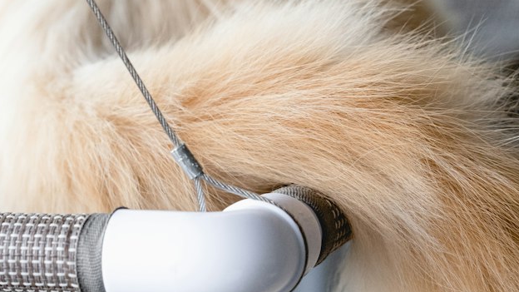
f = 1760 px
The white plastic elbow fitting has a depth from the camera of 51 cm.
